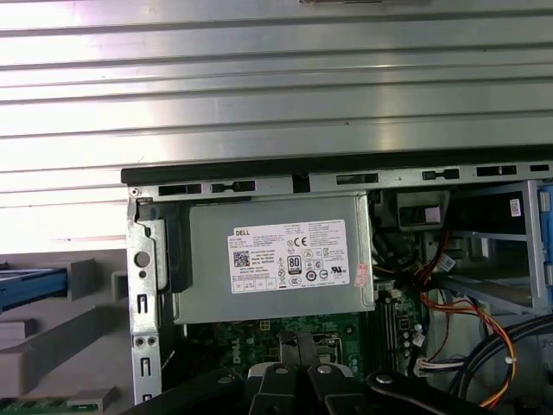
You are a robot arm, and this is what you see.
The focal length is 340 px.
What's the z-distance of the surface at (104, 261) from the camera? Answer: 37.1 cm
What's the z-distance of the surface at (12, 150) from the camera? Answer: 37.8 cm
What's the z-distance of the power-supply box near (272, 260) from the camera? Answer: 22.2 cm
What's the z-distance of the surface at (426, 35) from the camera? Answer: 39.4 cm
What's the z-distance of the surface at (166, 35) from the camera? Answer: 38.5 cm
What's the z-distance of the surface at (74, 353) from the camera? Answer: 30.4 cm
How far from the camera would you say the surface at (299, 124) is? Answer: 38.7 cm
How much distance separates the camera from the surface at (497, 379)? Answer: 37.0 cm
